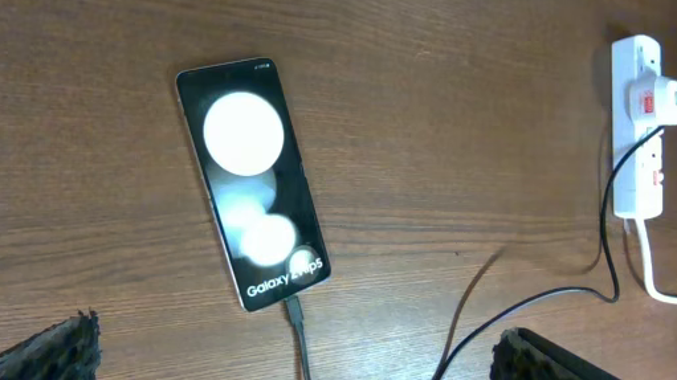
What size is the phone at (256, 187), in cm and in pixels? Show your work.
Actual span ≈ 16.3 cm
Edges: (222, 64), (287, 295)
Apparent span = √((287 - 222)² + (295 - 64)²) = 240 px
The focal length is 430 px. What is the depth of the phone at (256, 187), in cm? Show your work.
Distance = focal length · actual span / apparent span = 430 · 16.3 / 240 = 29.2 cm
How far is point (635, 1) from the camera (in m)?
0.53
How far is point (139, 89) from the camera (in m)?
0.27
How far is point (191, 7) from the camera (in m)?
0.28
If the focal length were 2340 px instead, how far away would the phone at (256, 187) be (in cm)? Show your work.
Distance = focal length · actual span / apparent span = 2340 · 16.3 / 240 = 158.9 cm
